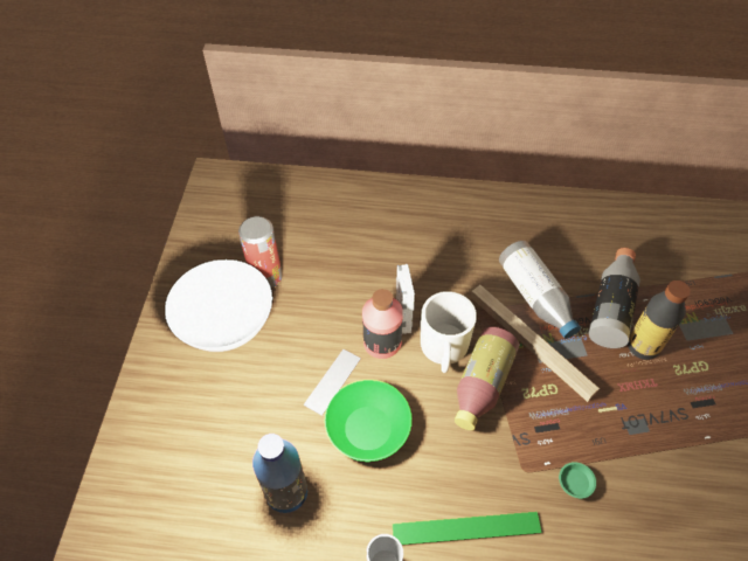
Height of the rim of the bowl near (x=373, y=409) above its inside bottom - 33 millimeters
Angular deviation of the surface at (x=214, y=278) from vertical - 28°
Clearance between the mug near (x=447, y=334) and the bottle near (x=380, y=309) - 29 millimeters
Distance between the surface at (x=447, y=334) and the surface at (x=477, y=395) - 146 millimeters
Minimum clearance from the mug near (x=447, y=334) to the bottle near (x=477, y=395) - 10 millimeters
